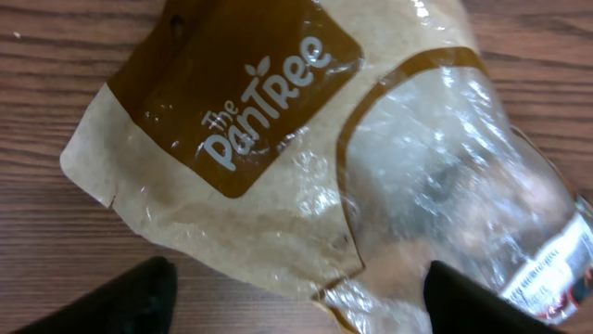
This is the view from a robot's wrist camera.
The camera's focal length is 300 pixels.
The packet sits 11.0cm from the camera.
The up/down move of the end effector in its own frame that lines it up with the packet is 3.2cm up.
